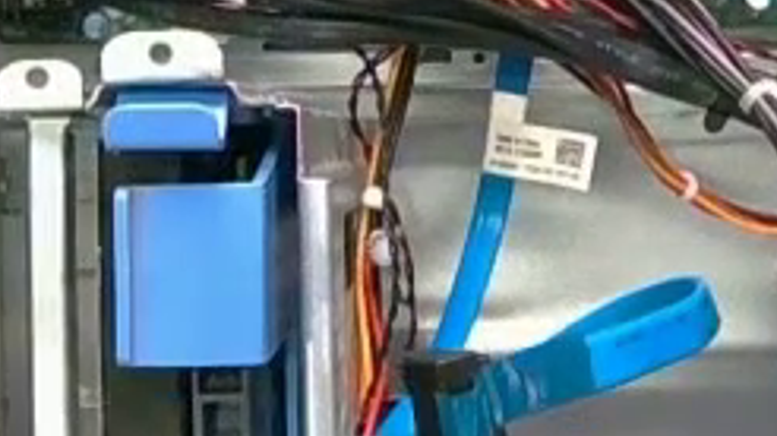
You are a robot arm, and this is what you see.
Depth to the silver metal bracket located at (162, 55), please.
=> 7.2 inches
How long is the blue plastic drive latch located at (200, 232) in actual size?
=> 1.6 inches
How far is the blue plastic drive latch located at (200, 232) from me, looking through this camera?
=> 7.1 inches
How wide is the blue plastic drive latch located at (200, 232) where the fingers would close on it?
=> 1.1 inches
